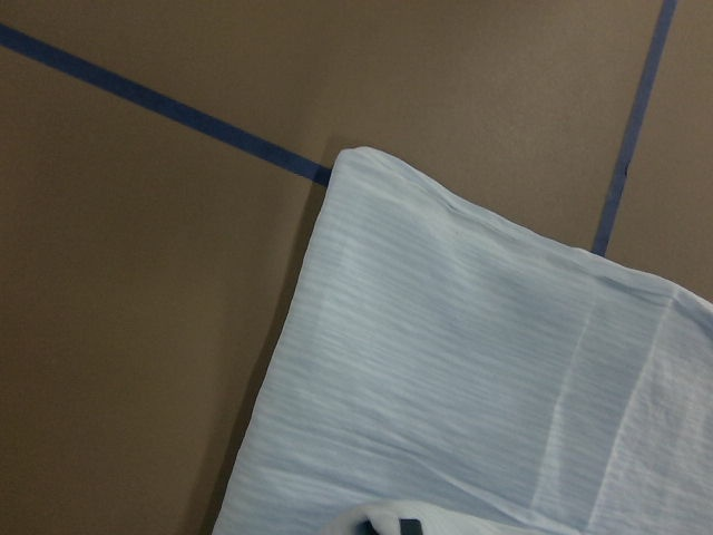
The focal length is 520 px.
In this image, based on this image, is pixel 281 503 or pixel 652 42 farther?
pixel 652 42

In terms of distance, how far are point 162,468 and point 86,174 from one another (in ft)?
0.489

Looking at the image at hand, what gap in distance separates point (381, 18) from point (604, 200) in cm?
17.2

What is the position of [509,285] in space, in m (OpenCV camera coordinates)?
(0.088, 0.009, 0.299)

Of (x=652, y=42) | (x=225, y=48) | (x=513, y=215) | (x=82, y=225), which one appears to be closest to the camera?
(x=82, y=225)

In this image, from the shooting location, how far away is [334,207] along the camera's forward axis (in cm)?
27.6

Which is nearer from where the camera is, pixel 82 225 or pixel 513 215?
pixel 82 225

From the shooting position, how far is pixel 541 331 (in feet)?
0.987

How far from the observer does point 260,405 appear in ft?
0.873

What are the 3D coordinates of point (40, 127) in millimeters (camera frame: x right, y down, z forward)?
(-153, -69, 250)

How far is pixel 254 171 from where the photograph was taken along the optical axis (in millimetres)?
271

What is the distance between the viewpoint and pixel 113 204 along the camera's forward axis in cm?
25.6

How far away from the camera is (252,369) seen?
0.266 meters

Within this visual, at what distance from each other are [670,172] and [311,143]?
23.0 centimetres

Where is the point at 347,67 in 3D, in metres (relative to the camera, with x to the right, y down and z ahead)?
(-0.006, -0.113, 0.287)

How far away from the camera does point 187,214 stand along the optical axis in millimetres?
263

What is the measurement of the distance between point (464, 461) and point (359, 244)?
0.439 ft

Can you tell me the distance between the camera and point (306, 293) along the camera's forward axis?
0.896ft

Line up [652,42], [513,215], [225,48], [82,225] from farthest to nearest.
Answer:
[652,42] → [513,215] → [225,48] → [82,225]

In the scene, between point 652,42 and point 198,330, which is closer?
point 198,330

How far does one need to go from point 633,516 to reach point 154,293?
0.301 m

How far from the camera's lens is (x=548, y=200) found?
0.309 m

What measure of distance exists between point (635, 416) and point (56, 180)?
0.345m
